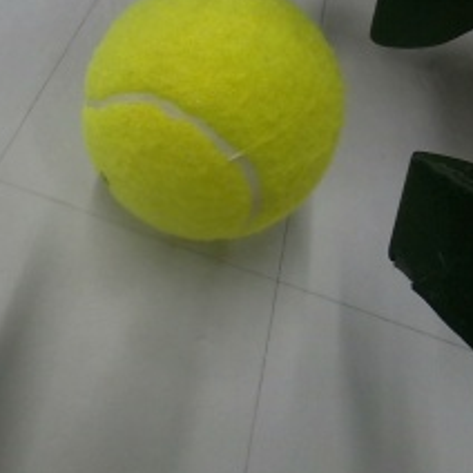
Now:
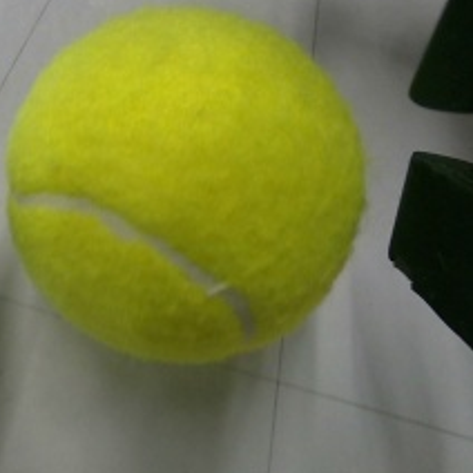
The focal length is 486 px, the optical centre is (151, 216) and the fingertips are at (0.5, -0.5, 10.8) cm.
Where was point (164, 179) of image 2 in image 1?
[203, 77]
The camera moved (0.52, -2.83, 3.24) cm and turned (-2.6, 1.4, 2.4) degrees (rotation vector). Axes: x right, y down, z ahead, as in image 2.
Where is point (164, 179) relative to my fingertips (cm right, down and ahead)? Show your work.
Match in image 1: (203, 77)
Lens distortion: small
Corrected for the turn = (203, 77) rotated by (2.6, -1.4, -2.4) degrees = (185, 51)
Shift in y = 51 - 179 = -128 px
Pixels from centre = 51 - 216 = -165 px
Depth = (focal length * move down - pixels from centre * move ahead) / shift = (486 * (-2.83) - (-165) * 3.24) / (-128) = (-1375.38 - (-534.6)) / (-128) = -840.78 / (-128) = 6.6 cm
Right of the camera = (x - centre x) * depth / focal length = (164 - 151) * 6.6 / 486 = 0.2 cm
Down from the camera = (y - centre y) * depth / focal length = (179 - 216) * 6.6 / 486 = -0.5 cm
From the fingertips = (right, down, depth) - fingertips = (0.2, -0.5, 6.6) - (0.5, -0.5, 10.8) = (-0.3, 0.0, -4.2) cm
Is that point where the fingertips would close? maybe
